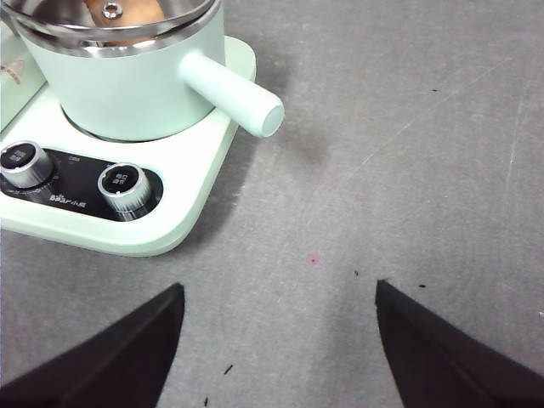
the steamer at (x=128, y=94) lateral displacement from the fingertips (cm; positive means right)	-11.2
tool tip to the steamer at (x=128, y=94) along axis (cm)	19.3
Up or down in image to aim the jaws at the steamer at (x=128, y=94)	up
